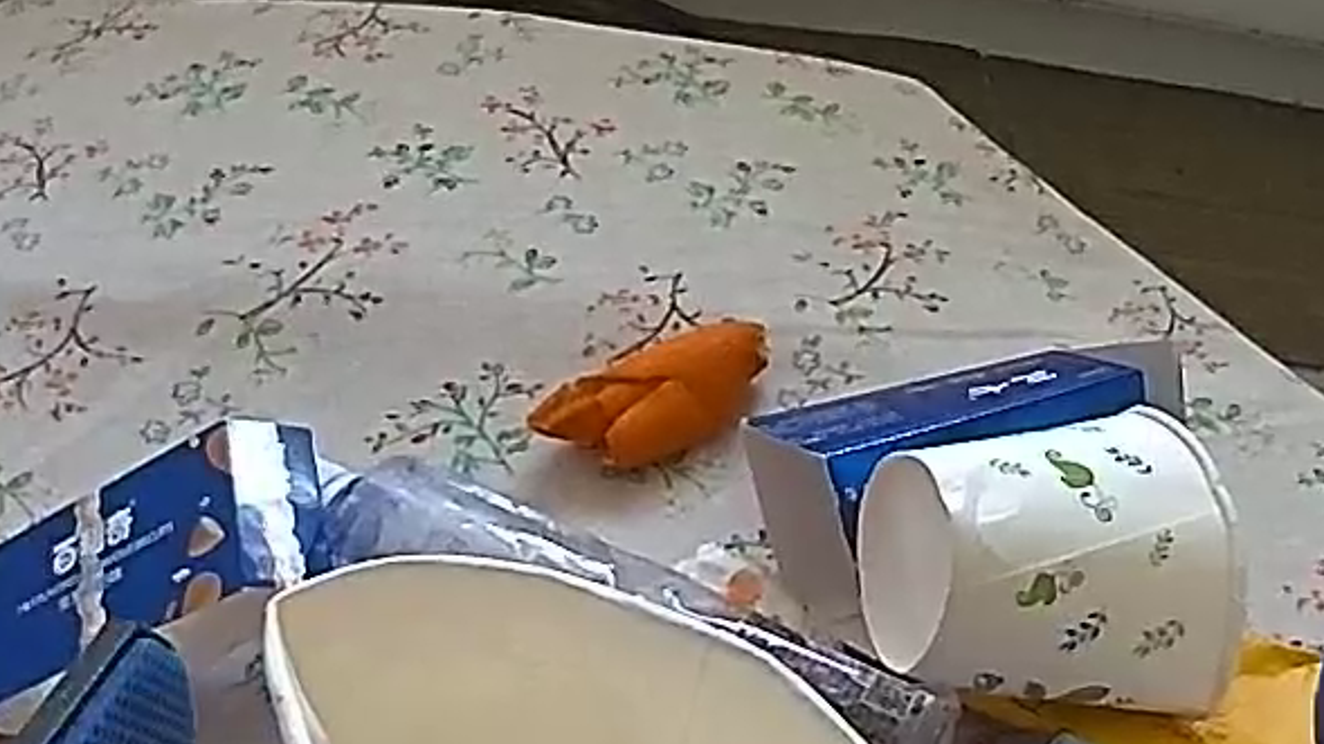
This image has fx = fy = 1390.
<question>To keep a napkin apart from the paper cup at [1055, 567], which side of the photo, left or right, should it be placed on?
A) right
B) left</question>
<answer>B)</answer>
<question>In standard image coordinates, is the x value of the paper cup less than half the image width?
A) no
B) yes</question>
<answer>A)</answer>
